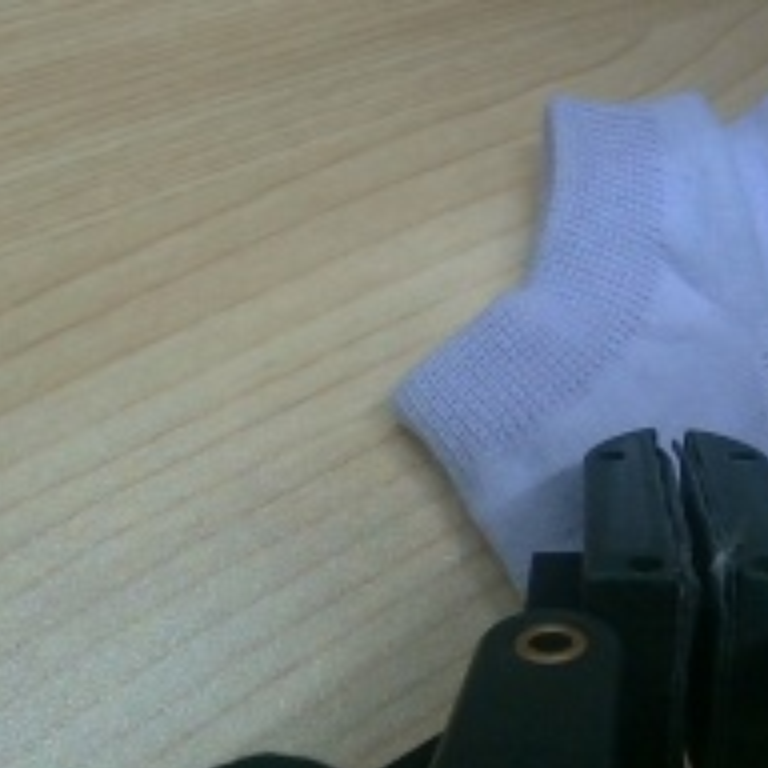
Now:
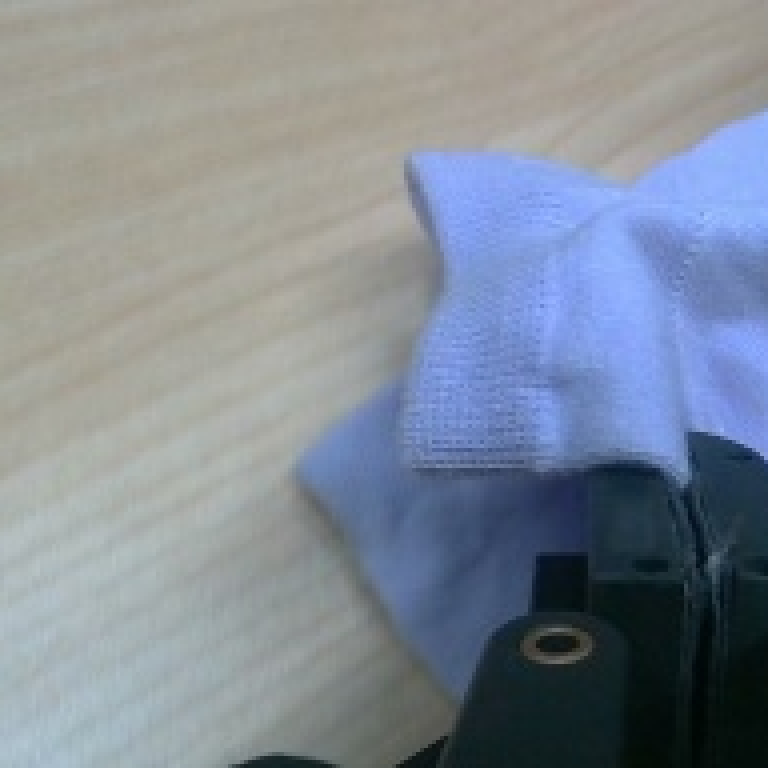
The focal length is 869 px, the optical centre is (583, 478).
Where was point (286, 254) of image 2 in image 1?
[435, 136]
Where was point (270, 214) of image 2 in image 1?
[419, 94]
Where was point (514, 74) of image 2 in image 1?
out of view
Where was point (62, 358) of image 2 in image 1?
[203, 231]
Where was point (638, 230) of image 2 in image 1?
moved
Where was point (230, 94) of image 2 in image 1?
out of view
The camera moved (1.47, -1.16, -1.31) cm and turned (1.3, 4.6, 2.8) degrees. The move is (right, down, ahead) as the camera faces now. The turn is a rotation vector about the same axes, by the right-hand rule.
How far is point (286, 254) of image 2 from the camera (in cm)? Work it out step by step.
Match in image 1: (435, 136)
Lens distortion: small
Corrected for the turn = (435, 136) rotated by (-1.3, -4.6, -2.8) degrees = (347, 162)
Parallax in y = 162 − 254 = -92 px
Pixels from centre = 162 − 478 = -316 px
Depth = (focal length × move down − pixels from centre × move ahead) / parallax = (869 × (-1.16) − (-316) × (-1.31)) / (-92) = (-1008.04 − 413.96) / (-92) = -1422 / (-92) = 15.5 cm
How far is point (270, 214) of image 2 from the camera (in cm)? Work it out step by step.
Match in image 1: (419, 94)
Lens distortion: small
Corrected for the turn = (419, 94) rotated by (-1.3, -4.6, -2.8) degrees = (329, 120)
Parallax in y = 120 − 214 = -94 px
Pixels from centre = 120 − 478 = -358 px
Depth = (focal length × move down − pixels from centre × move ahead) / parallax = (869 × (-1.16) − (-358) × (-1.31)) / (-94) = (-1008.04 − 468.98) / (-94) = -1477.02 / (-94) = 15.7 cm
